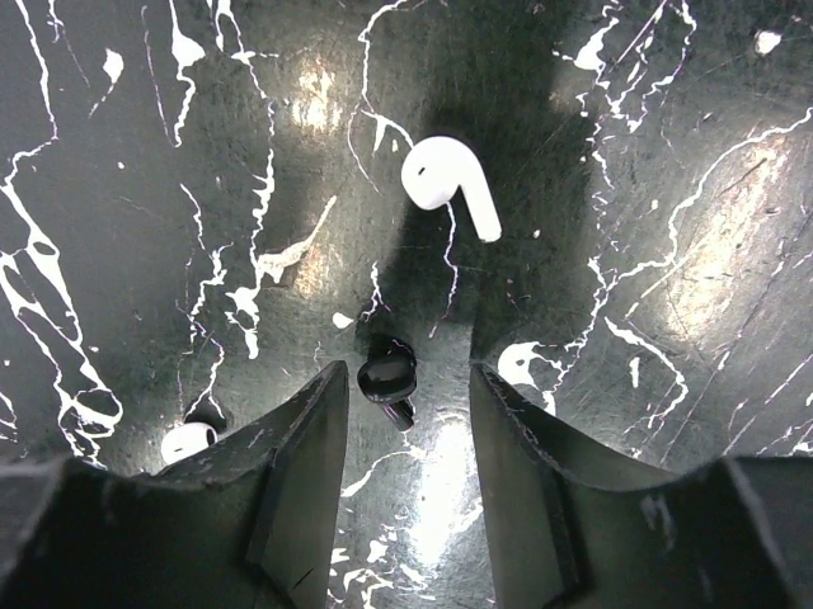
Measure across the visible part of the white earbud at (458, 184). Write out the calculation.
Actual size ≈ 2.5 cm
Endpoints: (407, 157), (493, 203)
Size in pixels = √((493 - 407)² + (203 - 157)²) = 98 px
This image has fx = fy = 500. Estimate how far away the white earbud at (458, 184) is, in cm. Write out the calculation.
Depth = focal length × actual size / size in pixels = 500 × 2.5 / 98 = 12.8 cm
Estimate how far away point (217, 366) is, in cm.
17.0
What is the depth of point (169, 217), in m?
0.145
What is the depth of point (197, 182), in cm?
13.9
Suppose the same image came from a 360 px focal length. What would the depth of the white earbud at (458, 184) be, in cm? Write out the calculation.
Depth = focal length × actual size / size in pixels = 360 × 2.5 / 98 = 9.2 cm
